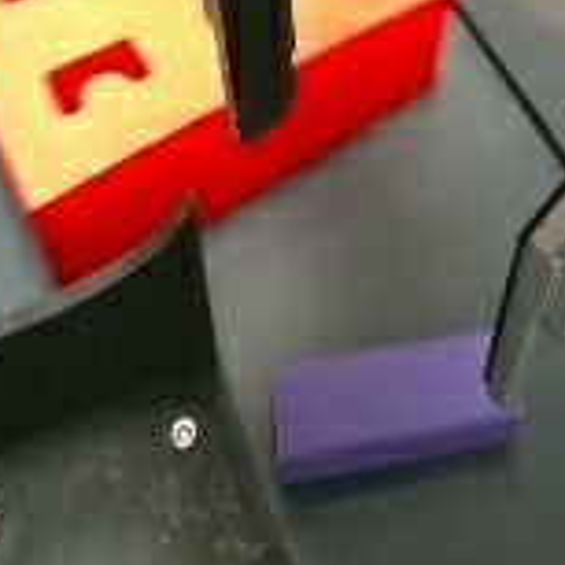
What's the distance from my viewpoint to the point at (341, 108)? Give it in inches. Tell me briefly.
Measured from the camera, the point at (341, 108) is 12.2 inches away.
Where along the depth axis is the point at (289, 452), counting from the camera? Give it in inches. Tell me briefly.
The point at (289, 452) lies at roughly 8.5 inches from the camera.
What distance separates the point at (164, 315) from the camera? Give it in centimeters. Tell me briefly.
In this image, the depth of the point at (164, 315) is roughly 22.5 centimeters.
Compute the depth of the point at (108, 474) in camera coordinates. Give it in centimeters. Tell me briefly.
Relative to the camera, the point at (108, 474) sits at a depth of 22.7 centimeters.
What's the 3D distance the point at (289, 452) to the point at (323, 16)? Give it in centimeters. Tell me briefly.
Measured in 3D, the distance from the point at (289, 452) to the point at (323, 16) is 16.8 centimeters.
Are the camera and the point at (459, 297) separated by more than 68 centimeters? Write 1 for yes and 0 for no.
0
